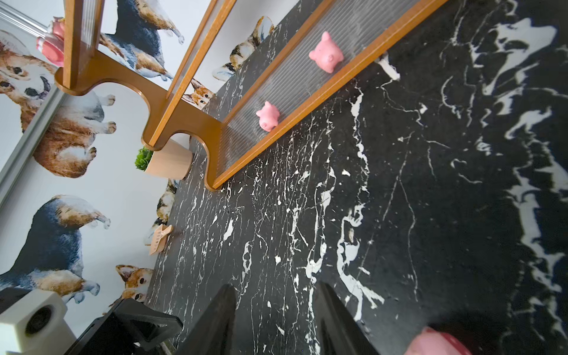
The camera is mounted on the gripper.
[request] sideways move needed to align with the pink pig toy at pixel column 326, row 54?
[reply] Approximately 6.0 cm right.
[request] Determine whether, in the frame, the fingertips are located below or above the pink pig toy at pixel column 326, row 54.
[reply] The fingertips appear below the pink pig toy at pixel column 326, row 54 in the frame.
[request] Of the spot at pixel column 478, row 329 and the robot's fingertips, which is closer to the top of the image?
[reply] The robot's fingertips are closer to the top edge than the spot at pixel column 478, row 329.
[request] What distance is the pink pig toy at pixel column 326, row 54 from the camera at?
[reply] Depth: 24.4 cm.
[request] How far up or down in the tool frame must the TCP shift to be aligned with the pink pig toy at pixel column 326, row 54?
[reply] The gripper should go 10.7 cm up.
